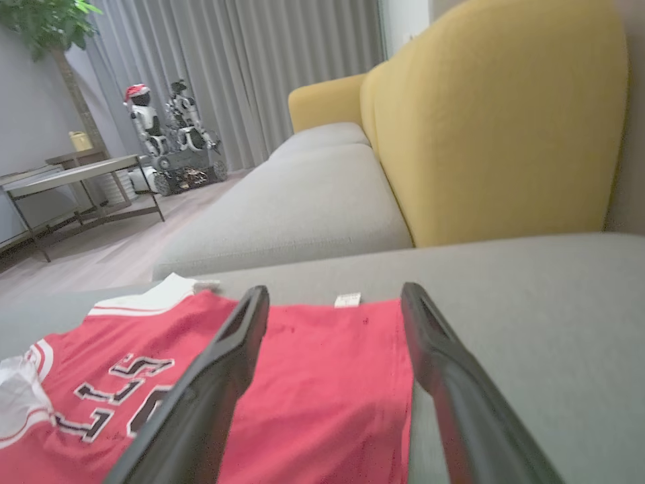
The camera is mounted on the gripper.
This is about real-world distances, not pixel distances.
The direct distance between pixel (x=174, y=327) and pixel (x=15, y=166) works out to 314.2 centimeters.
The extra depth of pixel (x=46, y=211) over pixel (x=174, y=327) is 205.2 centimeters.
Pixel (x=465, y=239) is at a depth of 56.5 centimeters.
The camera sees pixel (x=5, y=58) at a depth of 255.9 centimeters.
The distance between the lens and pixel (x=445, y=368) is 7.3 centimeters.
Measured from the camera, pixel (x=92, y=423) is 25.3 centimeters away.
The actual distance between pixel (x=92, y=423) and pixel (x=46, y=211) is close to 278.8 centimeters.
